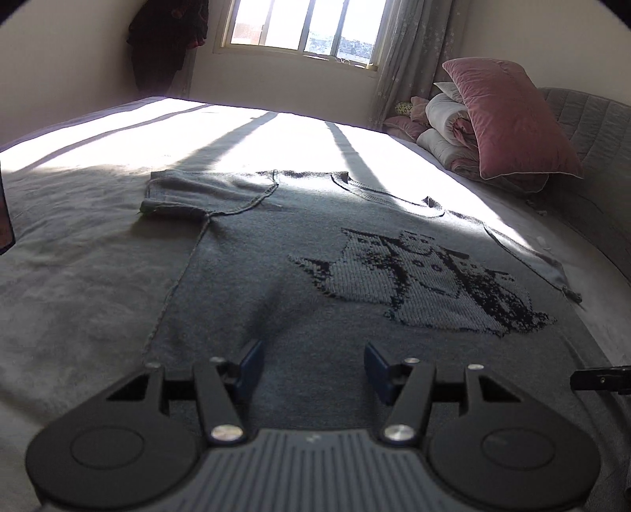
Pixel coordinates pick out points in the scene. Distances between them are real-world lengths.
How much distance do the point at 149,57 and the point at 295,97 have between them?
1235 millimetres

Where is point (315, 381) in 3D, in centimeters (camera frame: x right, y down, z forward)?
(0.1, 5.1, 14.1)

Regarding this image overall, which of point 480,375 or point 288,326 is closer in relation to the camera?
point 480,375

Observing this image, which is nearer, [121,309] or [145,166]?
[121,309]

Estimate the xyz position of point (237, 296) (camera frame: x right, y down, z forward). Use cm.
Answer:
(-4.8, 1.2, 18.3)

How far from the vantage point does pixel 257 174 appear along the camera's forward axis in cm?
39.7

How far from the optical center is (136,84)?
156.0 centimetres

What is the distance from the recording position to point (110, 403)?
0.060 m

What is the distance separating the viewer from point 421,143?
1319 mm

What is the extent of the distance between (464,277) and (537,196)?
41.62 inches

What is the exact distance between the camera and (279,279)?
8.19 inches

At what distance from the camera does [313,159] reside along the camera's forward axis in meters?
0.537

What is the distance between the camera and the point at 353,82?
2027 millimetres

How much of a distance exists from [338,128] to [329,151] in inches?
23.80

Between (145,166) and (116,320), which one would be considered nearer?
(116,320)

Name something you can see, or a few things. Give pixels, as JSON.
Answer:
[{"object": "window", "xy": [303, 28]}]

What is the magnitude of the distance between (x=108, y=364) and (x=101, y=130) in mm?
779

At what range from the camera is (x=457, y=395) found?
0.086 meters
